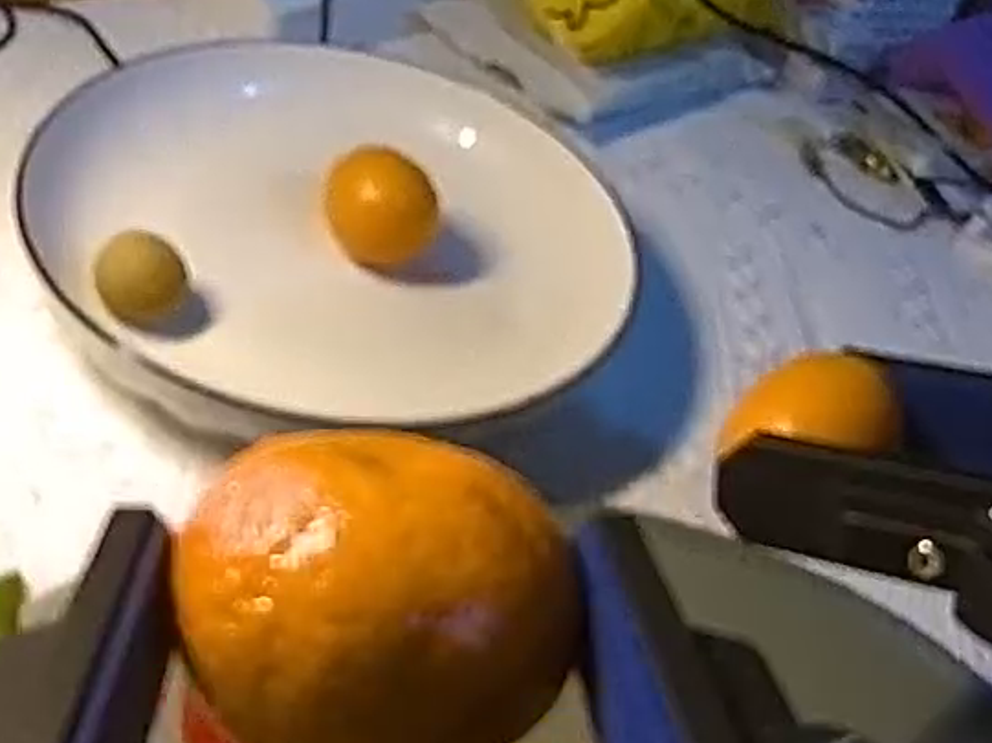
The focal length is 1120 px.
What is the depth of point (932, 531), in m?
0.144
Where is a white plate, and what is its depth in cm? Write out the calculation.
Location: (213, 151)
Edge pixels: (27, 246), (627, 226)
Span in the image = sqrt((627 - 27)^2 + (246 - 226)^2) = 600 px
True span ≈ 17.5 cm
Depth = focal length * true span / span in the image = 1120 * 17.5 / 600 = 32.7 cm
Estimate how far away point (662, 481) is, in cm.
29.3
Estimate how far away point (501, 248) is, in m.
0.353
